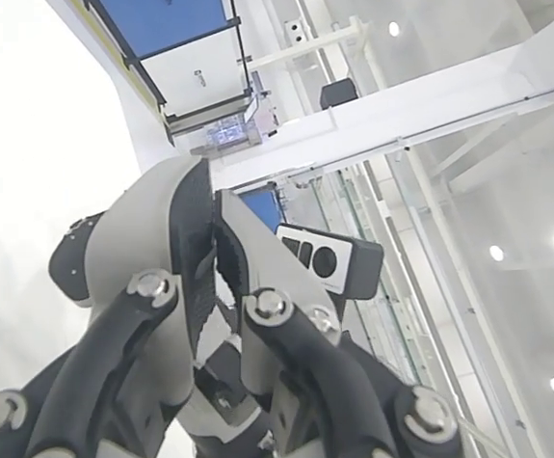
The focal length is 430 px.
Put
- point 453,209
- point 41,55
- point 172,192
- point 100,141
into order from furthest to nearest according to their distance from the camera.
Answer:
1. point 453,209
2. point 100,141
3. point 41,55
4. point 172,192

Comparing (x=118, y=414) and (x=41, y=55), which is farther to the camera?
(x=41, y=55)

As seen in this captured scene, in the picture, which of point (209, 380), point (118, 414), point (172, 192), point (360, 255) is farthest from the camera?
point (360, 255)

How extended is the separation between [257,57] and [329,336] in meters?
4.642

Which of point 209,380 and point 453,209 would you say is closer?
point 209,380

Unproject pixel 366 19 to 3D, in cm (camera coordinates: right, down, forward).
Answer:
(96.2, -239.0, 477.7)

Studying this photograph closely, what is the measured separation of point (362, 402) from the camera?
0.251 feet

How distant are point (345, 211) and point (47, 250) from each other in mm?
4662

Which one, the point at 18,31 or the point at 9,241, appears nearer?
the point at 9,241

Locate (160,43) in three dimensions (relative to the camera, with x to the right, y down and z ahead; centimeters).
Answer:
(-73.3, -115.8, 243.8)

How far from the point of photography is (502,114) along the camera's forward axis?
10.402ft

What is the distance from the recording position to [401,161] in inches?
194.88

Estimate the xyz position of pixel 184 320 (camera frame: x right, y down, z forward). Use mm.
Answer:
(-23, 20, 100)

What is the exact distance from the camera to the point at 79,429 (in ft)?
0.222

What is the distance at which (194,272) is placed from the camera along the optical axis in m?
0.116

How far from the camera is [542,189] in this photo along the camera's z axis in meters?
3.889

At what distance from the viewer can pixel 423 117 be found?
3.194 m

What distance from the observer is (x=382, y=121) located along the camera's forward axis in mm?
3251

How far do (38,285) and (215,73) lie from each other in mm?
2894

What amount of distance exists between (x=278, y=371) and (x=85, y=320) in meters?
0.317

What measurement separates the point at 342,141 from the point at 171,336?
3323 millimetres

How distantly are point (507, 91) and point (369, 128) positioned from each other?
0.898m

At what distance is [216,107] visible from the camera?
133.87 inches
